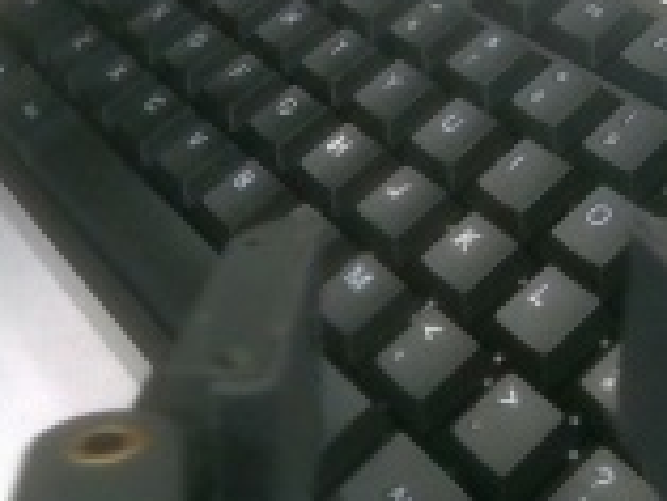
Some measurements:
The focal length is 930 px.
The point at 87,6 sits 24.9 centimetres from the camera.
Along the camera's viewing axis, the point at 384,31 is 21.1 centimetres out.
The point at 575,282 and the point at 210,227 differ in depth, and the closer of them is the point at 575,282.
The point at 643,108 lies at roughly 17.2 centimetres from the camera.
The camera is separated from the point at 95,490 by 6.3 centimetres.
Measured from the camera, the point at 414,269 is 17.0 centimetres away.
